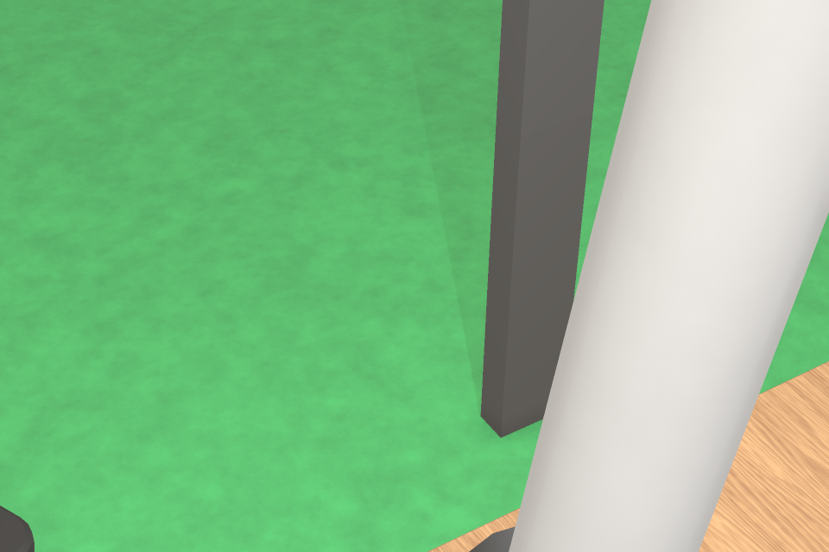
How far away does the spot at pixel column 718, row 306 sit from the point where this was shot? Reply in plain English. I'd estimate 0.505 m.
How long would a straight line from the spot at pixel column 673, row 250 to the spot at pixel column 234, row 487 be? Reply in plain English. Roughly 1.753 m.
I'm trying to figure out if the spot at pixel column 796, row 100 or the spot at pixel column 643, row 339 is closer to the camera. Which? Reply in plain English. The spot at pixel column 796, row 100 is nearer.
